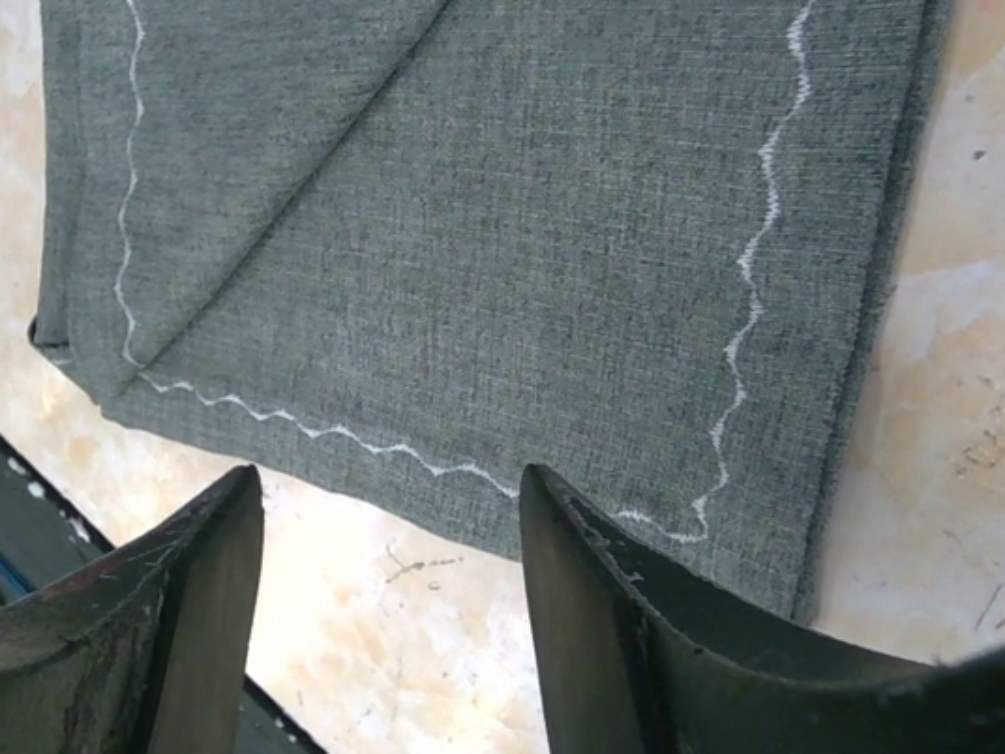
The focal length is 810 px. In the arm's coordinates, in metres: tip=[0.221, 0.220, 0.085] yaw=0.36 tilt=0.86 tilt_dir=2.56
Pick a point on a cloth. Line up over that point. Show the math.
Cloth: at (480, 158)
Spot straight below the gripper: (549, 403)
Gap right in the picture ≈ -0.020 m
Gap up in the picture ≈ 0.061 m
Picture right, in the arm's axes = (cos(yaw), sin(yaw)) = (cos(0.36), sin(0.36)) = (0.936, 0.352)
Picture up, in the arm's axes = (-sin(yaw), cos(yaw)) = (-0.352, 0.936)
Move = gap right × picture right + gap up × picture up = -0.020 × (0.936, 0.352) + 0.061 × (-0.352, 0.936) = (-0.040, 0.050) m
New position = tip + move = (0.221, 0.220) + (-0.040, 0.050) = (0.181, 0.270) m
Length of the move = √((-0.040)² + 0.050²) = 0.064 m
Already lined up (within 0.02 m)? 0.064 ≥ 0.02, so no
